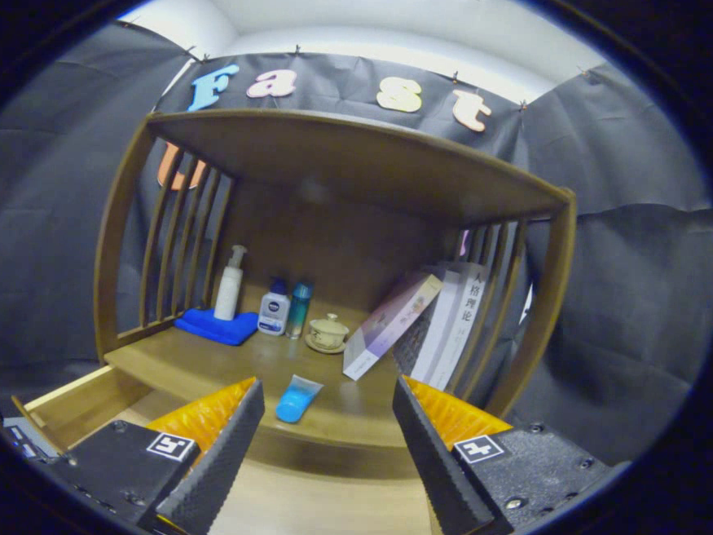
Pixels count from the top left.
the spot at (283, 90) depth (m)	0.755
the spot at (290, 394) depth (m)	0.276
the spot at (313, 414) depth (m)	0.273
